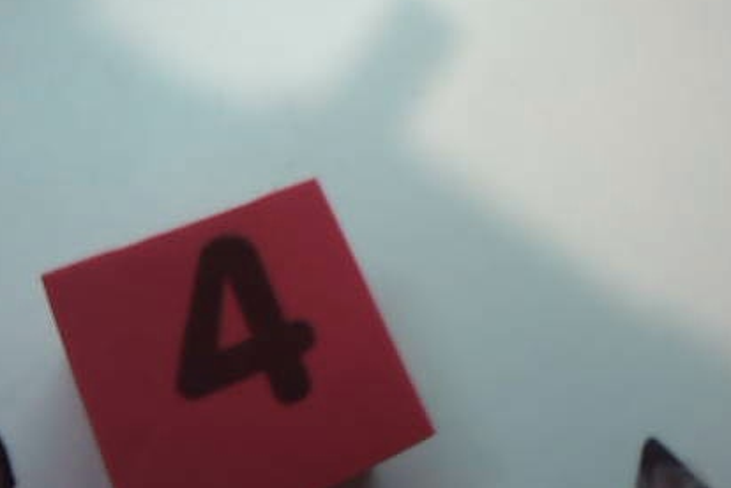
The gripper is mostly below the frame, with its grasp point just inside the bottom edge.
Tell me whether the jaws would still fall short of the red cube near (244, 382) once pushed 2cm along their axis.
Yes.
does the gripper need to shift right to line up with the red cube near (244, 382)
No.
